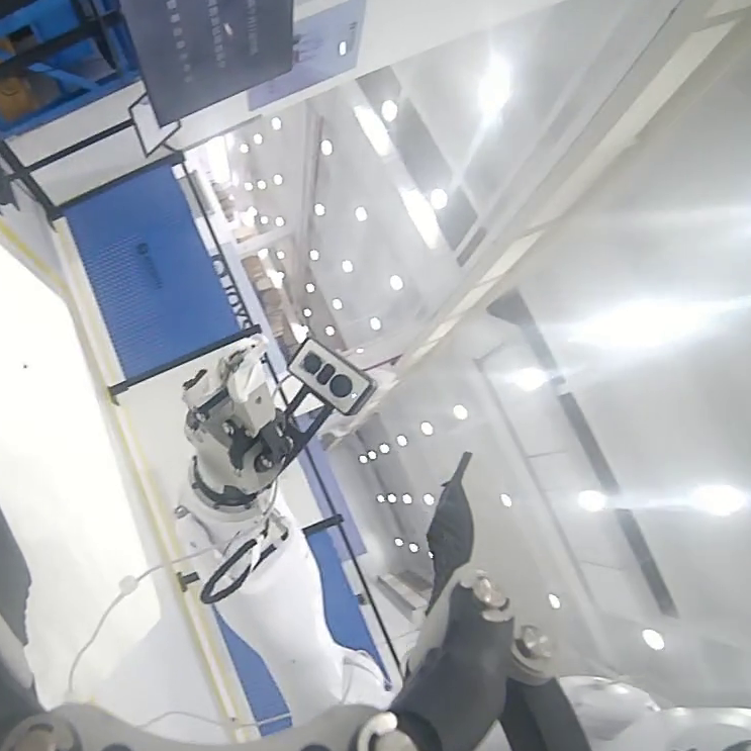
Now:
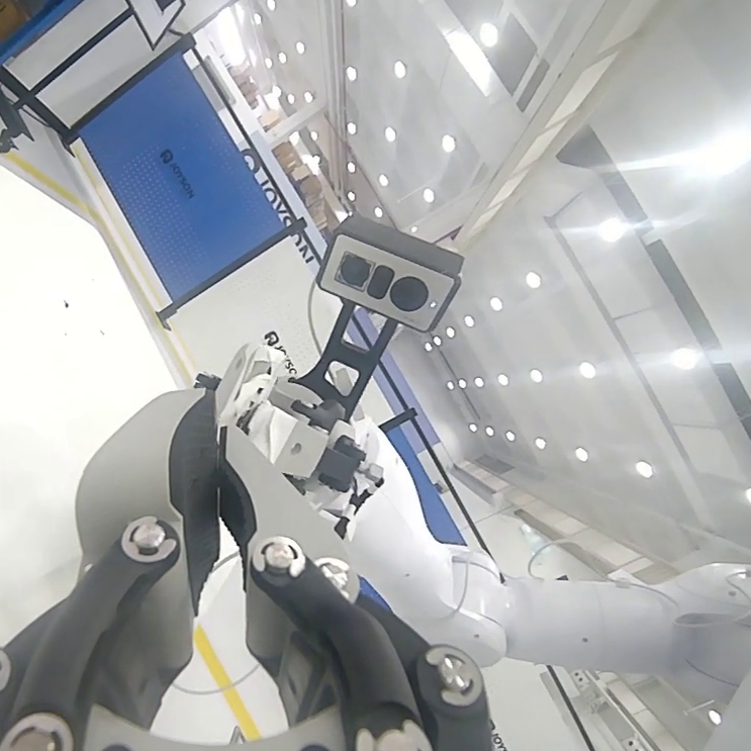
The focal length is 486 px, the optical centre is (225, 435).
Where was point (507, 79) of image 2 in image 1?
[451, 237]
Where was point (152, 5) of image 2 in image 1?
[151, 121]
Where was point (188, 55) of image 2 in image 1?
[177, 167]
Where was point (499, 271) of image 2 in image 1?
[431, 400]
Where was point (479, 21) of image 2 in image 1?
[432, 186]
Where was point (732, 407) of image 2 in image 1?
[631, 551]
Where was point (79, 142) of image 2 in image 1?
[63, 220]
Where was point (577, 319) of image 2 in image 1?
[497, 452]
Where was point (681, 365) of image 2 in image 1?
[587, 506]
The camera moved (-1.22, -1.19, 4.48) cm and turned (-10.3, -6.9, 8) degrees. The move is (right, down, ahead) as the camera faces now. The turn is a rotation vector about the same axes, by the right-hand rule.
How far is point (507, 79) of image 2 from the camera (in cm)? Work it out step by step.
Match in image 1: (451, 237)
Lens distortion: too large to triangulate
Estimated depth: about 487.2 cm
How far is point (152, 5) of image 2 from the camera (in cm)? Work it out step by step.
Match in image 1: (151, 121)
Lens distortion: too large to triangulate
Estimated depth: about 242.8 cm
